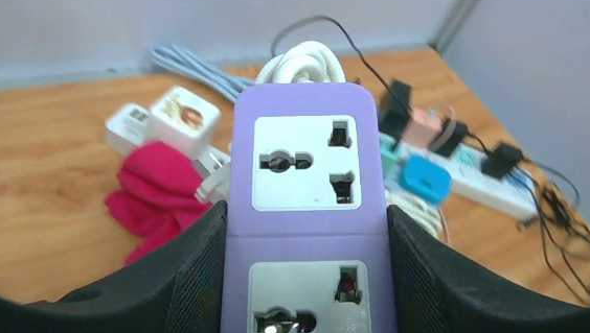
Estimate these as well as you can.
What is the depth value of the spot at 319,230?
13.5 cm

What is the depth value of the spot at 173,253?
10.3 cm

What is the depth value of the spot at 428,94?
76.6 cm

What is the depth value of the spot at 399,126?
60.3 cm

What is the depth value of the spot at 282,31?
69.0 cm

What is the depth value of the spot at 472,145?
71.1 cm

